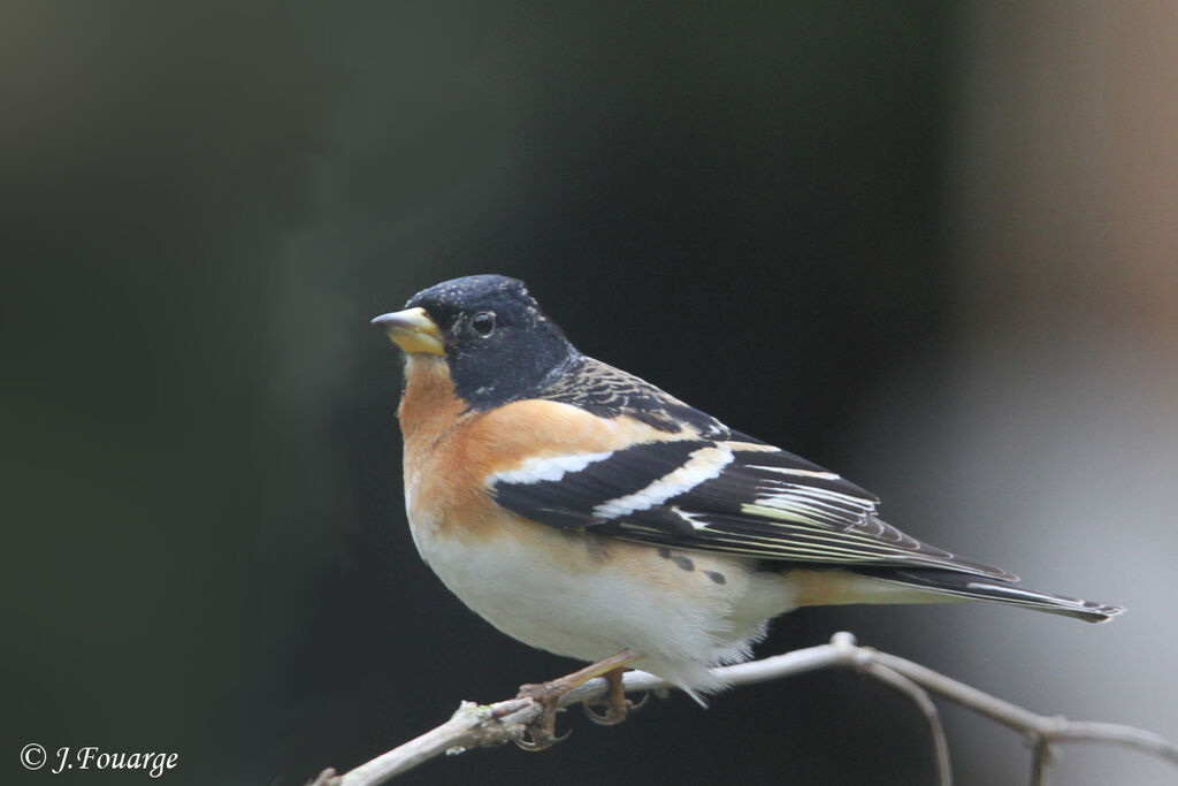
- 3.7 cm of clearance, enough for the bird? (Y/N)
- N
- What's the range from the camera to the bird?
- Approximately 32.7 cm
